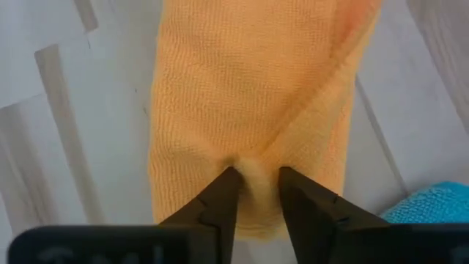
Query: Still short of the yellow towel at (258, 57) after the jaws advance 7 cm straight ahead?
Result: no
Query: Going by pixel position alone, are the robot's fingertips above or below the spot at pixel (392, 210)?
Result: above
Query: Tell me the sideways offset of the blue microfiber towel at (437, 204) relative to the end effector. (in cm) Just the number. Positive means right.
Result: 8.8
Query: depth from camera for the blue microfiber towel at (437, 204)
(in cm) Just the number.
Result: 11.5
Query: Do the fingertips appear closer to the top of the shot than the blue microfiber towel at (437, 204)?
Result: yes
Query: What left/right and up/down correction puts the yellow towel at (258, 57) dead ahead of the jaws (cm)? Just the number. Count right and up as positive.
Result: [0.2, 4.9]
